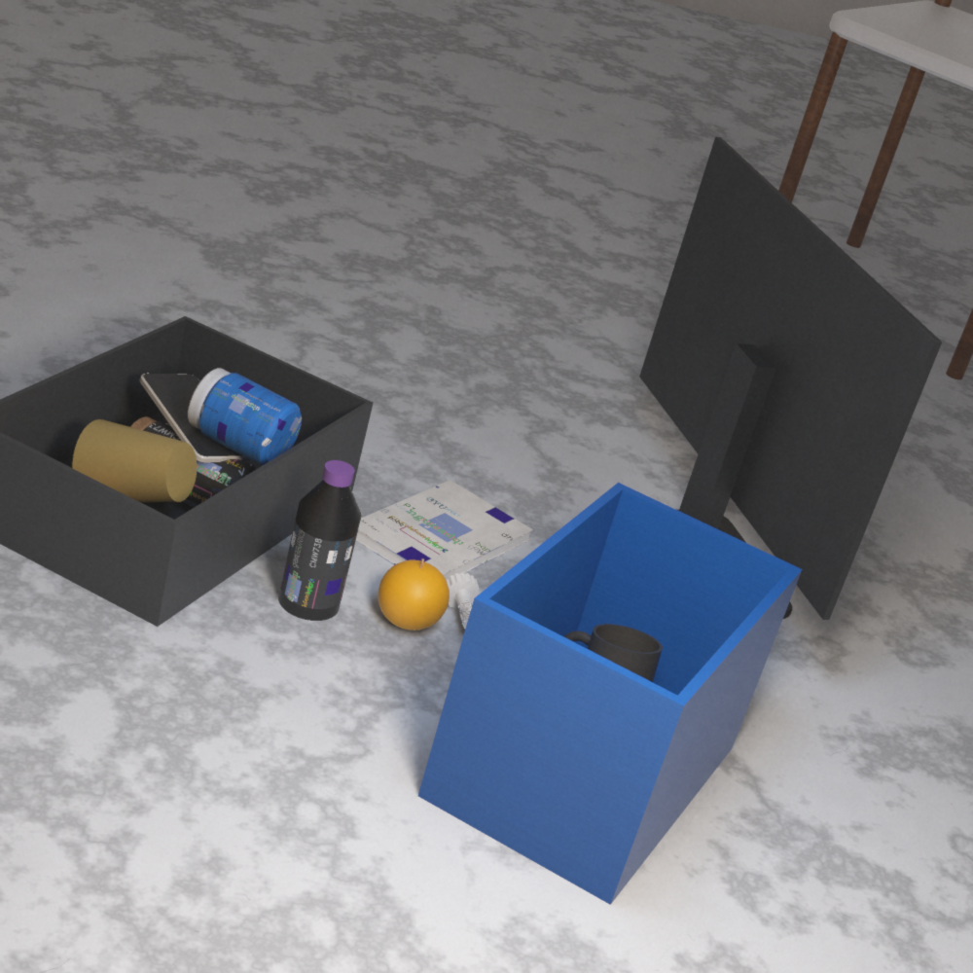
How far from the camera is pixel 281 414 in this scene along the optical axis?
1.823 metres

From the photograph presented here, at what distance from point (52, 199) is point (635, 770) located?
1480 mm

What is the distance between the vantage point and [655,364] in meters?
2.180

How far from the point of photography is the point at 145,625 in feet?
5.573

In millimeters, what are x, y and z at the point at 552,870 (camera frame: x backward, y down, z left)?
(-1529, 338, -58)

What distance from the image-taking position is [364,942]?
4.598ft

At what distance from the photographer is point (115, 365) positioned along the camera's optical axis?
192.8 centimetres

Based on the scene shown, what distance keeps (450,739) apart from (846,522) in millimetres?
499

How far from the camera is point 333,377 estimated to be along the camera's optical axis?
2.261 m

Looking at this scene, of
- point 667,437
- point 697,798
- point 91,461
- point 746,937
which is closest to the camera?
point 746,937

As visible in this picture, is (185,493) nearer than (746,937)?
No

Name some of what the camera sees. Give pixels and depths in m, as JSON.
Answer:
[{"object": "bolt", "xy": [462, 594], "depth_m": 1.836}, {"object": "bottle", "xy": [321, 546], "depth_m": 1.729}]

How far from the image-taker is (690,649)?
172.9cm

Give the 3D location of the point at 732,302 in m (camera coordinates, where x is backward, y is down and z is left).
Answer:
(-2.008, -0.213, -0.284)

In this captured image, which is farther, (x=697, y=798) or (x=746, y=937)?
(x=697, y=798)

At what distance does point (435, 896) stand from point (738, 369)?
2.432ft

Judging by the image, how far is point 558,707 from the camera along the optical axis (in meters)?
1.466

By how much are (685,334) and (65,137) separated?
1181 millimetres
